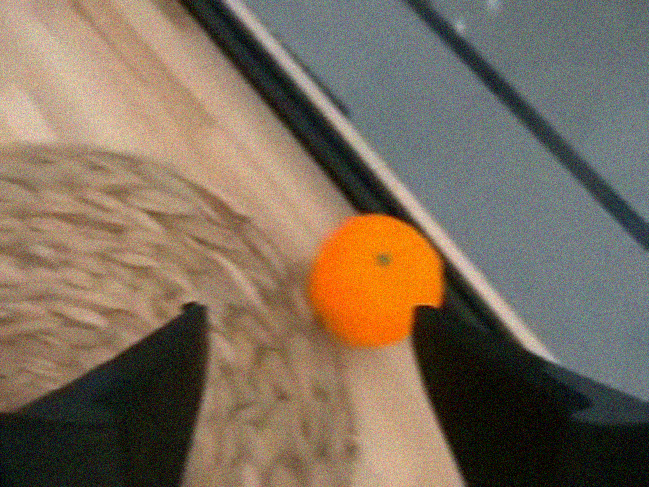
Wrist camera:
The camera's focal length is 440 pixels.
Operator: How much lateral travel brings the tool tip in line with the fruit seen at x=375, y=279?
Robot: Around 4.1 centimetres right.
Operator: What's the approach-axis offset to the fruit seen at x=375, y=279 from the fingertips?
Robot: Still 11.7 centimetres.
